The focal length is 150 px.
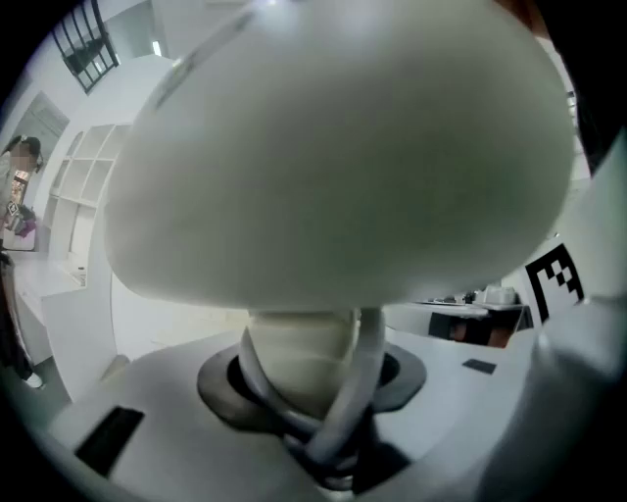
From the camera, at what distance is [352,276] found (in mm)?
48

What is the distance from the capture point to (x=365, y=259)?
45mm

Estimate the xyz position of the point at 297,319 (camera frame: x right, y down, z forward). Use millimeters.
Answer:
(-7, 32, 64)

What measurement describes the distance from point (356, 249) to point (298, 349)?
0.180ft

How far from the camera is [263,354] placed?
6.5 cm

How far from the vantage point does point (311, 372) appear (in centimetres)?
6.2

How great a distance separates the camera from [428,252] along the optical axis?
4.4cm

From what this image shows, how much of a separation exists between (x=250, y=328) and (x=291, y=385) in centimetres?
4.0

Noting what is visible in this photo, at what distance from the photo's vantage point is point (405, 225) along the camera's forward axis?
0.135 feet

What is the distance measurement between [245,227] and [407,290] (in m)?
0.061

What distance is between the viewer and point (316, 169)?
37mm

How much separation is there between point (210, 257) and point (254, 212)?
2.5cm

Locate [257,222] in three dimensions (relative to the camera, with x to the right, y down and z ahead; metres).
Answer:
(-0.017, -0.008, 0.042)

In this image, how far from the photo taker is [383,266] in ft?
0.151

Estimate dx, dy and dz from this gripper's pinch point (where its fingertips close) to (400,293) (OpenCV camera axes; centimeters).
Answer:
(2.5, -3.7, -6.0)

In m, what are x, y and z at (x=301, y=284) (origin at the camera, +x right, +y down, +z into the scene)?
(-0.004, 0.012, 0.050)

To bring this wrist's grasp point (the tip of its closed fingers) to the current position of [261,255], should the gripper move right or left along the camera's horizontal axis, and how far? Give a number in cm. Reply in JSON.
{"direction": "left", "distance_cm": 2.5}

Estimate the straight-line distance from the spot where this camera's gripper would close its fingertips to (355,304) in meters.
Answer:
0.067

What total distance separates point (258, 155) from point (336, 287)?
4.8 cm

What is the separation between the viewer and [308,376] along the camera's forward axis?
0.204ft

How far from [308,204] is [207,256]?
4.1 centimetres
